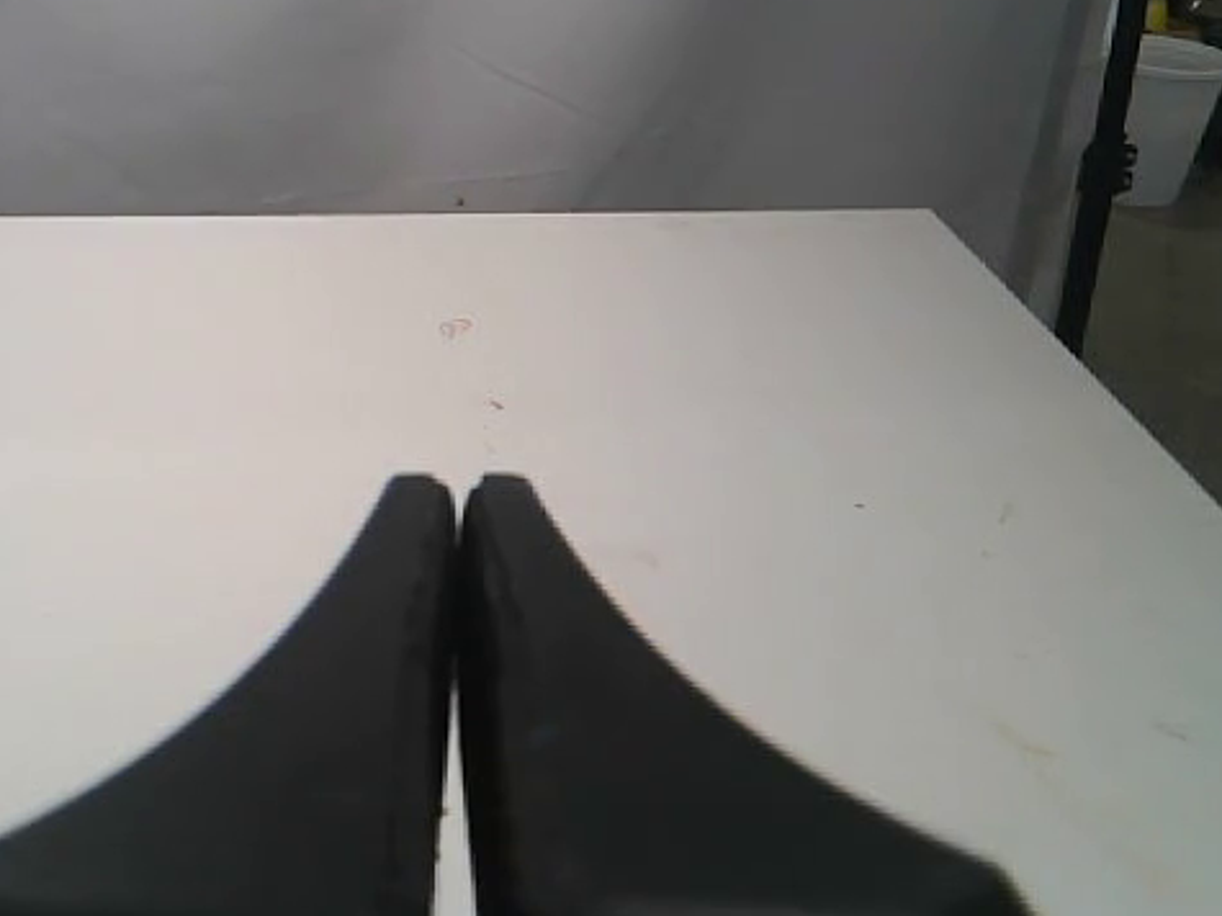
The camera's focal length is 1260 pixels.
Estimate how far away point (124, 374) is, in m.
0.550
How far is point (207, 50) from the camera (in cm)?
94.8
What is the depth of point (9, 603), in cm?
42.0
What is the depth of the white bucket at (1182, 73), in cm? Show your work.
Real size ≈ 36.2 cm
Edges: (1159, 203), (1191, 42)
Size in the image = sqrt((1191 - 1159)^2 + (203 - 42)^2) = 164 px
Distance from the camera = focal length * real size / size in the image = 1260 * 36.2 / 164 = 278.1 cm
